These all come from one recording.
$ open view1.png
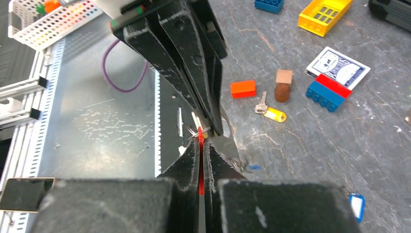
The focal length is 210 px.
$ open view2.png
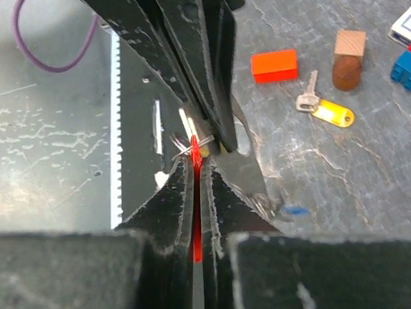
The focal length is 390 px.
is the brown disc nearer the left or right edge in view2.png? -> Right.
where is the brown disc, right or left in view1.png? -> Right.
